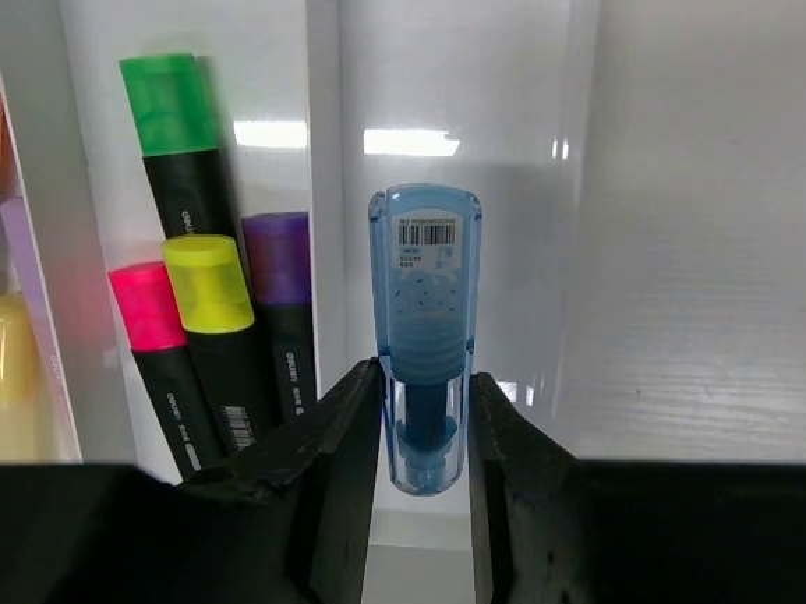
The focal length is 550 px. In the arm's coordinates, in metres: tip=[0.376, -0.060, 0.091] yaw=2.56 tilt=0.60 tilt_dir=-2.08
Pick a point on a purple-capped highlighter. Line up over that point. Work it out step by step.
Purple-capped highlighter: at (276, 236)
Where the gripper would land: (423, 378)
Offset right in the image ≈ -0.057 m
Offset up in the image ≈ 0.031 m
Image right, in the arm's axes = (cos(yaw), sin(yaw)) = (cos(2.56), sin(2.56)) = (-0.836, 0.549)
Image up, in the arm's axes = (-sin(yaw), cos(yaw)) = (-0.549, -0.836)
Move = offset right × image right + offset up × image up = -0.057 × (-0.836, 0.549) + 0.031 × (-0.549, -0.836) = (0.031, -0.057) m
Goal = tip + move = (0.376, -0.060) + (0.031, -0.057) = (0.407, -0.117) m
Length of the move = √(0.031² + (-0.057)²) = 0.065 m
Lined up already (within 0.02 m)? 0.065 ≥ 0.02, so no
